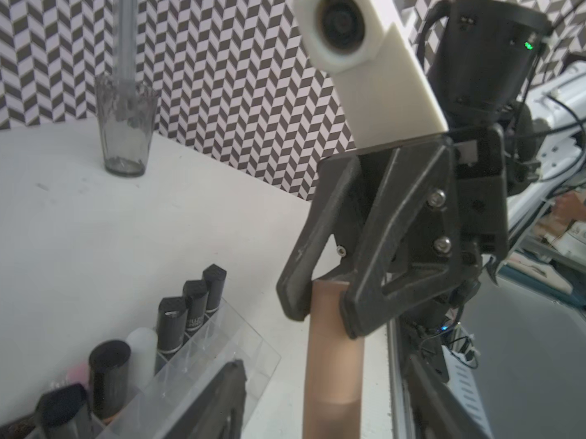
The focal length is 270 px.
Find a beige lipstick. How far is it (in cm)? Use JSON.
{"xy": [332, 355], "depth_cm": 9.5}
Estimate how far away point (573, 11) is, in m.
0.481
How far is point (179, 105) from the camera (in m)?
0.690
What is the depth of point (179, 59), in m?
0.648
